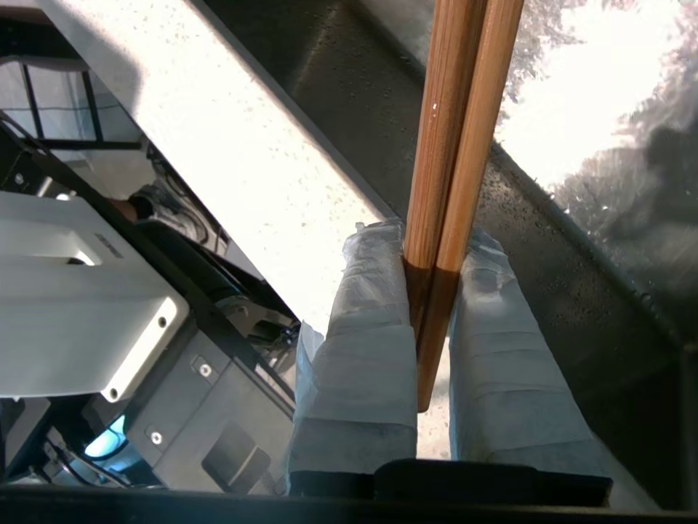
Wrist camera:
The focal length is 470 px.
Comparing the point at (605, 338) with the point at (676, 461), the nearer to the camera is the point at (676, 461).
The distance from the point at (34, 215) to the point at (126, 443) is 24 centimetres.
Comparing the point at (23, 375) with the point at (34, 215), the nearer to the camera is the point at (23, 375).
